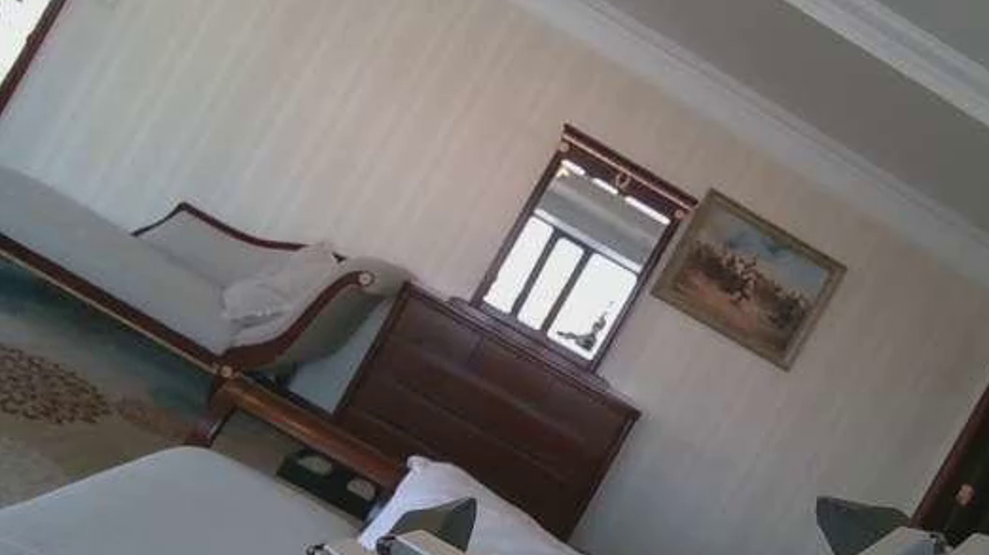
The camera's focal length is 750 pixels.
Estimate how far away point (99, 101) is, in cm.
349.6
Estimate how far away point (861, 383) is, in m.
3.808
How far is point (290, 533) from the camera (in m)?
1.459
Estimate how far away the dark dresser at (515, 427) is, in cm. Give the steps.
Actual size: about 112.8 cm
Endpoints: (372, 348), (603, 475)
Size in the image = sqrt((603 - 372)^2 + (475 - 348)^2) = 264 px
Depth = focal length * actual size / size in the image = 750 * 112.8 / 264 = 320.5 cm
